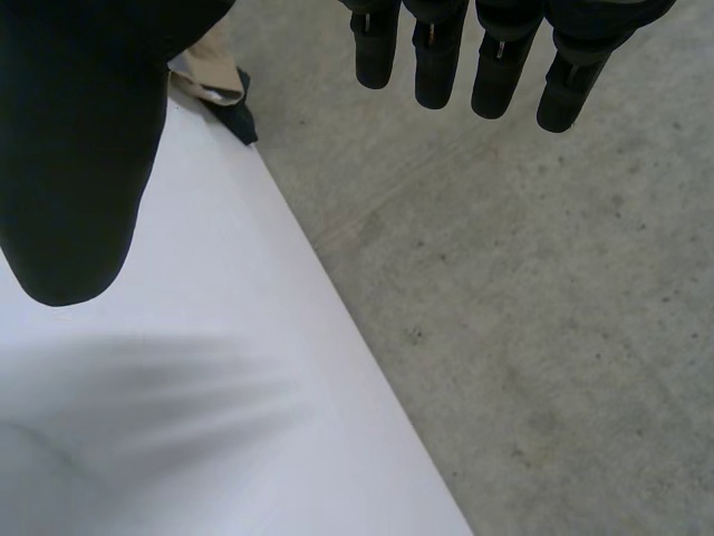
Estimate depth: the point at [437, 393]. [inches] 24.6 in.
Based on this photo, what's the distance between the point at [430, 333] and the point at [437, 393]? [inches] 3.4 in.
Depth to the point at [308, 477], please. [inches] 12.8 in.
Estimate the distance between the camera and the point at [430, 333]. [inches] 25.3 in.
